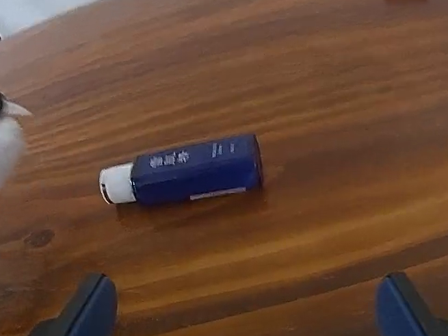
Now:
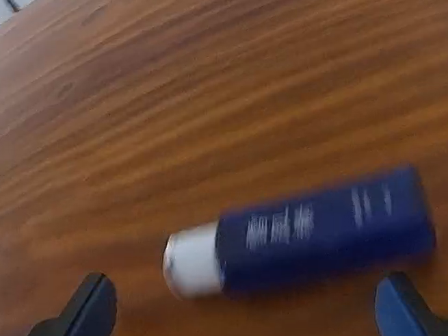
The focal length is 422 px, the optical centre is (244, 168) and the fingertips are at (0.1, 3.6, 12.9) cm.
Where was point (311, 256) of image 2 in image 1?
[186, 177]
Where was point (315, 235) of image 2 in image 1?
[188, 163]
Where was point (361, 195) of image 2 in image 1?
[218, 146]
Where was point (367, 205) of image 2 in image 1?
[220, 150]
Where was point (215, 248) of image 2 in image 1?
[131, 172]
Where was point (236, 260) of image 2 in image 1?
[144, 178]
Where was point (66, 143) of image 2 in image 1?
[43, 128]
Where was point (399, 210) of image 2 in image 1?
[237, 152]
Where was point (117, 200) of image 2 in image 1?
[74, 160]
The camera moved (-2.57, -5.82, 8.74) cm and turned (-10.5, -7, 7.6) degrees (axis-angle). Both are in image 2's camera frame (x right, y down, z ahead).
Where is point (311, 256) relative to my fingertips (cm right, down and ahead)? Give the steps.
Same point in image 1: (186, 177)
Lens distortion: small
With the camera's turn undone = (186, 177) rotated by (10.5, 7, -7.6) degrees = (234, 104)
Disparity in y = 104 - 256 = -152 px
Pixels from centre = 104 - 168 = -64 px
Depth = (focal length * move down - pixels from centre * move ahead) / disparity = (422 * (-5.82) - (-64) * 8.74) / (-152) = (-2456.04 - (-559.36)) / (-152) = -1896.68 / (-152) = 12.5 cm
Right of the camera = (x - centre x) * depth / focal length = (311 - 244) * 12.5 / 422 = 2.0 cm
Down from the camera = (y - centre y) * depth / focal length = (256 - 168) * 12.5 / 422 = 2.6 cm
Offset = (right, down, depth) - fingertips = (2.0, 2.6, 12.5) - (0.1, 3.6, 12.9) = (1.9, -1.0, -0.4) cm
If I closed now, would that point be between the fingertips? maybe
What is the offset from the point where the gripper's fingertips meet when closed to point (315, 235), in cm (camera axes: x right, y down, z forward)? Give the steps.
Same point in image 1: (188, 163)
Lens distortion: small
With the camera's turn undone = (188, 163) rotated by (10.5, 7, -7.6) degrees = (234, 89)
Disparity in y = 89 - 235 = -146 px
Pixels from centre = 89 - 168 = -79 px
Depth = (focal length * move down - pixels from centre * move ahead) / disparity = (422 * (-5.82) - (-79) * 8.74) / (-146) = (-2456.04 - (-690.46)) / (-146) = -1765.58 / (-146) = 12.1 cm
Right of the camera = (x - centre x) * depth / focal length = (315 - 244) * 12.1 / 422 = 2.0 cm
Down from the camera = (y - centre y) * depth / focal length = (235 - 168) * 12.1 / 422 = 1.9 cm
Offset = (right, down, depth) - fingertips = (2.0, 1.9, 12.1) - (0.1, 3.6, 12.9) = (1.9, -1.7, -0.8) cm
If I closed now, would that point be between the fingertips? no
